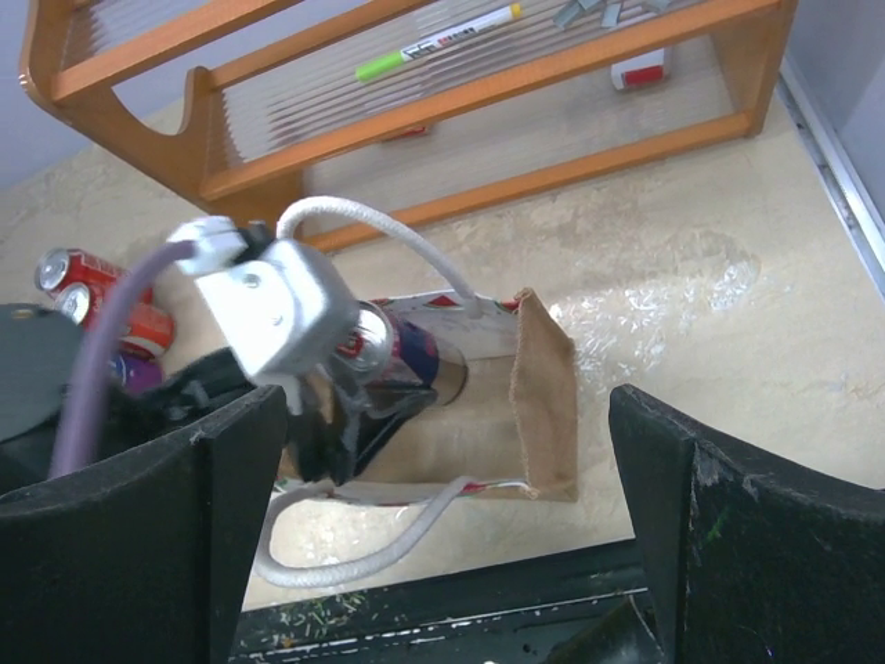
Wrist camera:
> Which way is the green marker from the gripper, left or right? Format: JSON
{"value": "left"}
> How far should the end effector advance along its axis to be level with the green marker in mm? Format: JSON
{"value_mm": 374}
